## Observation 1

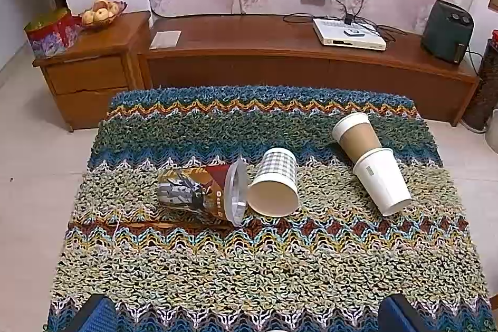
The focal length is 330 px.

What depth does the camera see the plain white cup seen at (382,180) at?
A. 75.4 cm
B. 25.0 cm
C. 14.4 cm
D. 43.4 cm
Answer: D. 43.4 cm
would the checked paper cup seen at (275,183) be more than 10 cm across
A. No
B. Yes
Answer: A. No
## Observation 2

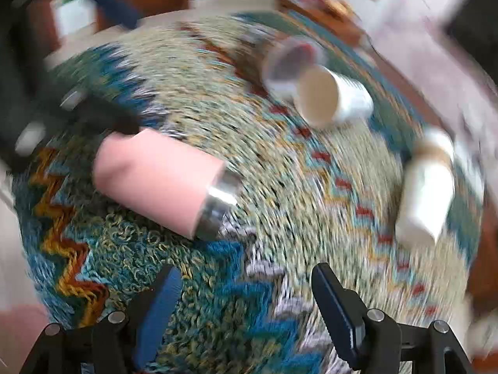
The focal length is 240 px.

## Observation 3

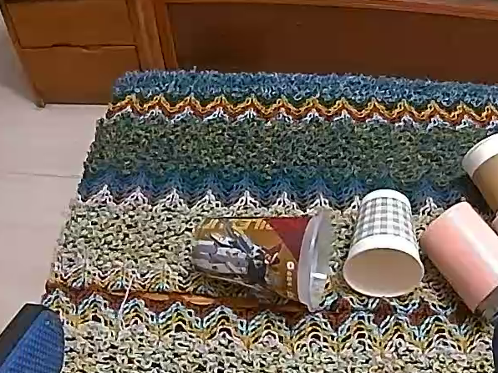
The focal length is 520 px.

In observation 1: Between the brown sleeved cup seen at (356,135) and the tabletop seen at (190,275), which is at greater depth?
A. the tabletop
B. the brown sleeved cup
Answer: B. the brown sleeved cup
